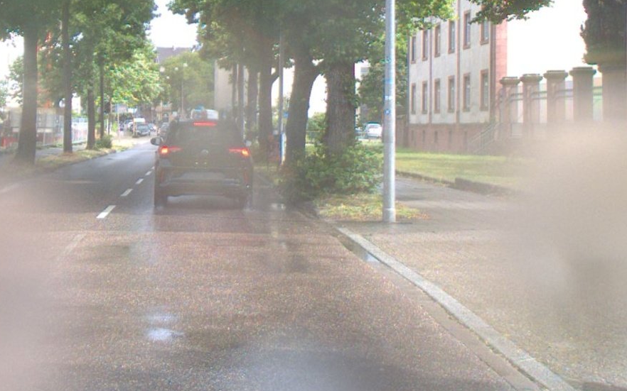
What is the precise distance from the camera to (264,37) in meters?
44.0

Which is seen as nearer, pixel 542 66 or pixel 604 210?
pixel 604 210

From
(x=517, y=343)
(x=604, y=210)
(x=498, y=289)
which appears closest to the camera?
(x=517, y=343)

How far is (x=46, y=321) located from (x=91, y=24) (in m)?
54.0

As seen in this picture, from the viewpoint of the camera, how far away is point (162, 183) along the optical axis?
1956 centimetres

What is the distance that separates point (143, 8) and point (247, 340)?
4666 cm

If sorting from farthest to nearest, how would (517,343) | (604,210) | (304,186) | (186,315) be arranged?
1. (304,186)
2. (604,210)
3. (186,315)
4. (517,343)

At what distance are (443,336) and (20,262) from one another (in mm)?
5416

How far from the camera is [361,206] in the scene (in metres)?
19.2

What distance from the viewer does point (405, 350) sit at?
24.6 feet

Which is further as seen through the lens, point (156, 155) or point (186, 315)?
point (156, 155)

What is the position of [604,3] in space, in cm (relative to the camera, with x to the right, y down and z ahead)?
(1082, -684, 4360)

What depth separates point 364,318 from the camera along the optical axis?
8.63 meters

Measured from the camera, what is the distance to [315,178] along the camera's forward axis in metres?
21.8

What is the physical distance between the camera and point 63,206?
65.1 feet

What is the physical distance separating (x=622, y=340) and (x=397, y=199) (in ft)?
43.3

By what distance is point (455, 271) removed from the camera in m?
11.2

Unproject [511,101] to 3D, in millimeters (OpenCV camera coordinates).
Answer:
(9546, -4399, 56509)

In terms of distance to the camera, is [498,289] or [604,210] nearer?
[498,289]

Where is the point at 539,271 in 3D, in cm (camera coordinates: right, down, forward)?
(213, 68, 1125)

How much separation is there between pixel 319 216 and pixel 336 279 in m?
7.70

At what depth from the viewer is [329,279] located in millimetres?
10649

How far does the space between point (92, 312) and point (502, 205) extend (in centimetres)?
1225
